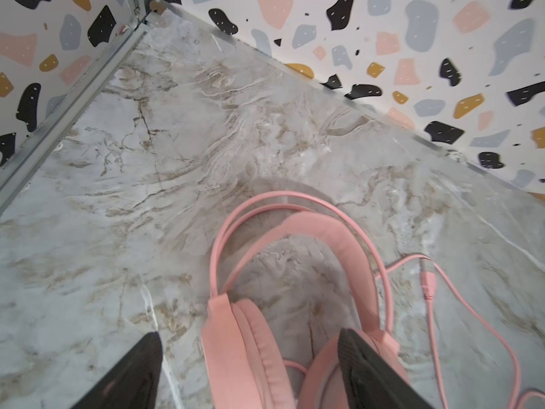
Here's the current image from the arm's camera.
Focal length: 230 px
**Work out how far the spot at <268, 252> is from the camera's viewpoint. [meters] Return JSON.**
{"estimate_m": 0.266}

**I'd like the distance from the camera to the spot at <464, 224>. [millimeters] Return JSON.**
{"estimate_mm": 368}

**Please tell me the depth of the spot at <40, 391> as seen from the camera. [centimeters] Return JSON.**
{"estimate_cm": 17.0}

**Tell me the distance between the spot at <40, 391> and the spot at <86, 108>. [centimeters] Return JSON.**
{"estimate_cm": 27.3}

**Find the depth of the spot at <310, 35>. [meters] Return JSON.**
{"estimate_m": 0.354}

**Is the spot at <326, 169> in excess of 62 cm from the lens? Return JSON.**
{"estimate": false}

